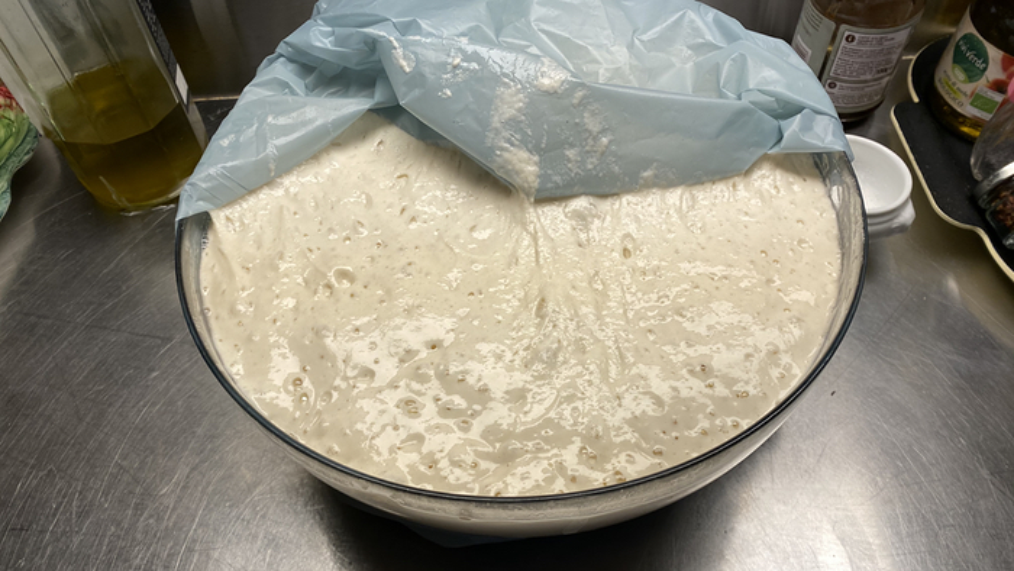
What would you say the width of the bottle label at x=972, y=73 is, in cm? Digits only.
6.3
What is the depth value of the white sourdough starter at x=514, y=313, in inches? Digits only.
17.8
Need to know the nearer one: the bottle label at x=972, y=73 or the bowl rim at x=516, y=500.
bowl rim
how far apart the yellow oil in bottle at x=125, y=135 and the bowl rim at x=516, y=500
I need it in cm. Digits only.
33.1
